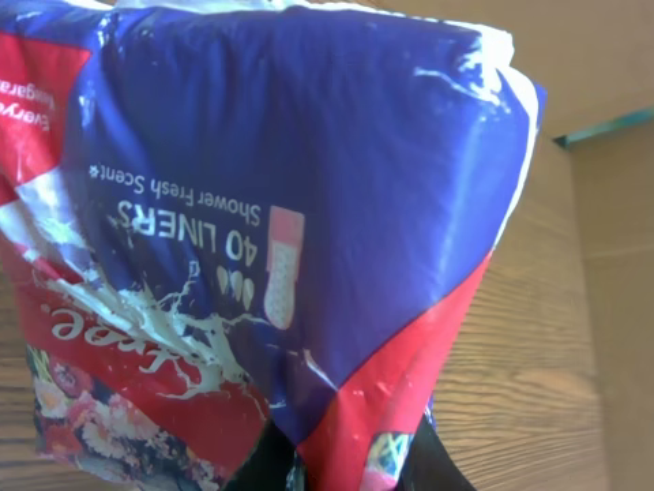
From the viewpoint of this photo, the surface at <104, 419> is 119 mm away.
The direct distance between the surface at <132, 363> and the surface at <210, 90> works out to 70 mm.
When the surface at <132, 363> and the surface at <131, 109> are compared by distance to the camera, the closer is the surface at <131, 109>.
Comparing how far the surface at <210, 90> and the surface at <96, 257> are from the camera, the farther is the surface at <96, 257>.
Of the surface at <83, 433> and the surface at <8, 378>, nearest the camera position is the surface at <83, 433>.
